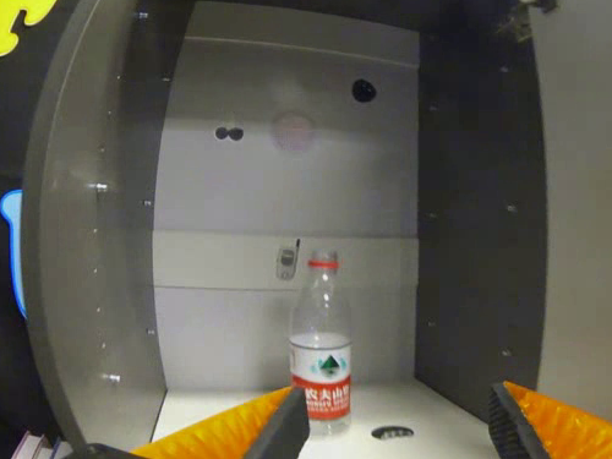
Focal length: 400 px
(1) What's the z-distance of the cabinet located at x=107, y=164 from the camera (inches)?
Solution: Around 11.2 in
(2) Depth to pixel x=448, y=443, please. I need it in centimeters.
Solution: Around 34.3 cm
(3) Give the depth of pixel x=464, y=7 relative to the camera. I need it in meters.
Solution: Around 0.390 m
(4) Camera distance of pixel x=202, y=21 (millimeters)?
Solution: Around 484 mm
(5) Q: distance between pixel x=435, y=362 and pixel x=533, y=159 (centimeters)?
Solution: Around 32.7 cm
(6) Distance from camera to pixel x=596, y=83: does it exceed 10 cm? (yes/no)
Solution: Yes
